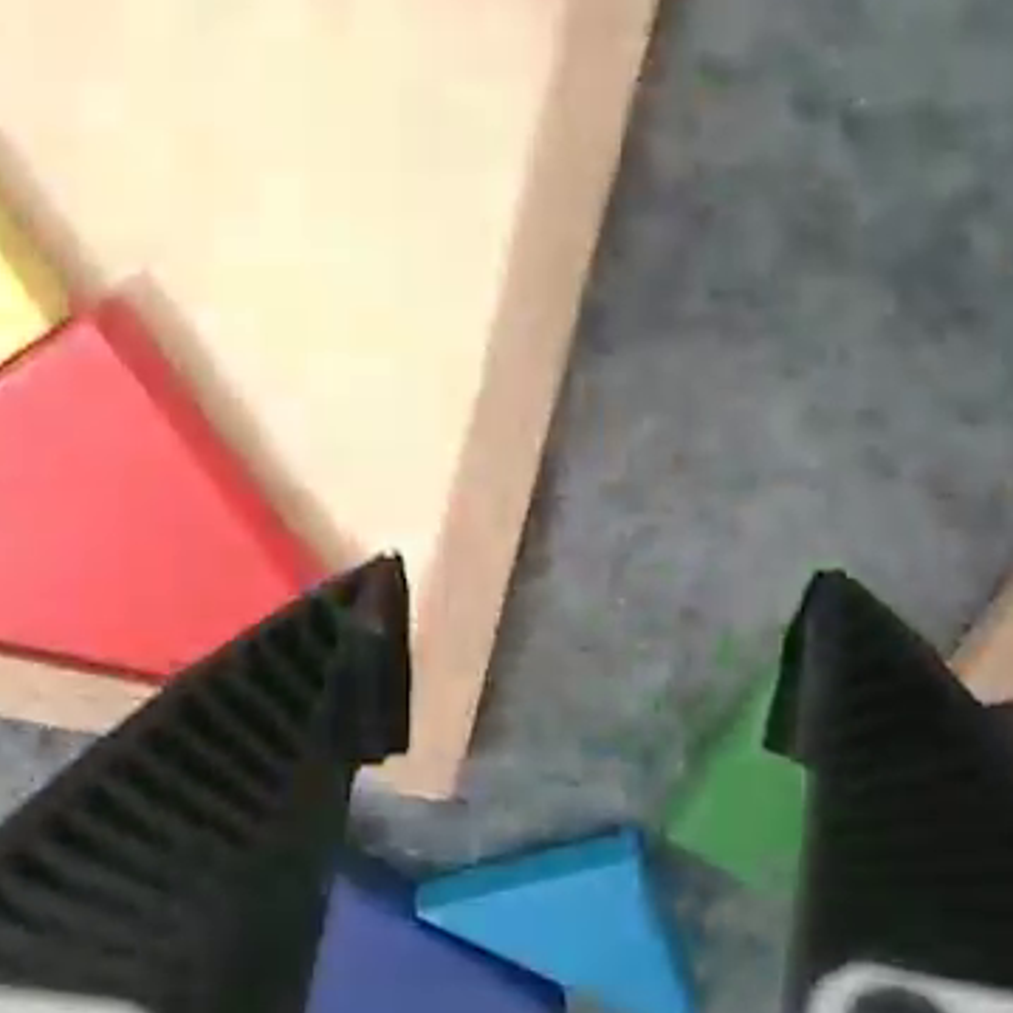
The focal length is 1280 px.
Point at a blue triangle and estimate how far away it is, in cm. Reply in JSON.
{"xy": [577, 912], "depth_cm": 18.7}
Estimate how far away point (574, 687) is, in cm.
18.7
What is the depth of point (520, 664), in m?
0.186
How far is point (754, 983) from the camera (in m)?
0.198
